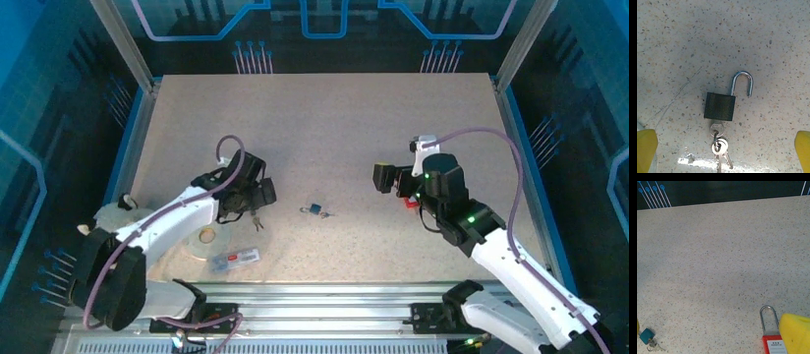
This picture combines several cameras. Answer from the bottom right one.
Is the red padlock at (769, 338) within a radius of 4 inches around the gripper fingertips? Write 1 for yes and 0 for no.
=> 0
